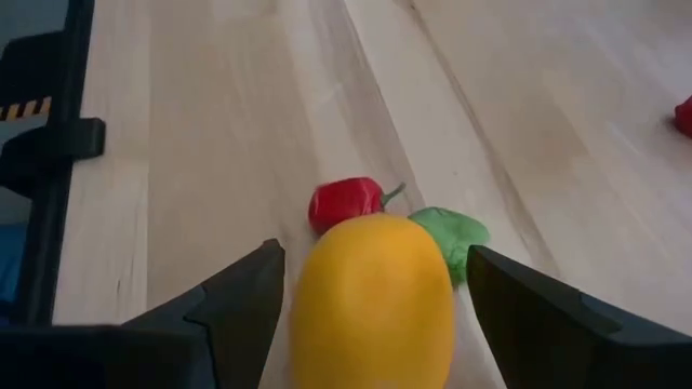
Distance, please: fingertips to the yellow-orange lemon at (372, 297).
(a) 14 mm
(b) 29 mm
(c) 59 mm
Answer: (a) 14 mm
